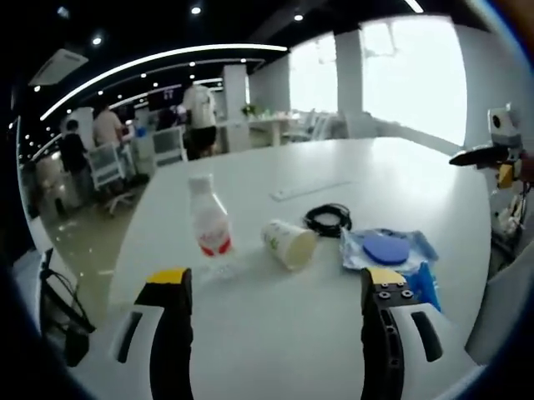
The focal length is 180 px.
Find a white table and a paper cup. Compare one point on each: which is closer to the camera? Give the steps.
White table: at (275, 333), depth: about 17.8 cm
Paper cup: at (289, 243), depth: about 25.7 cm
Depths: 17.8 < 25.7
Closer to the camera: white table
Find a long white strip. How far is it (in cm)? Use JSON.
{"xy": [309, 190], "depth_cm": 53.0}
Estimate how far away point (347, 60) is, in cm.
222.1
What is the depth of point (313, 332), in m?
0.176
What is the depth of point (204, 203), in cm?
20.5
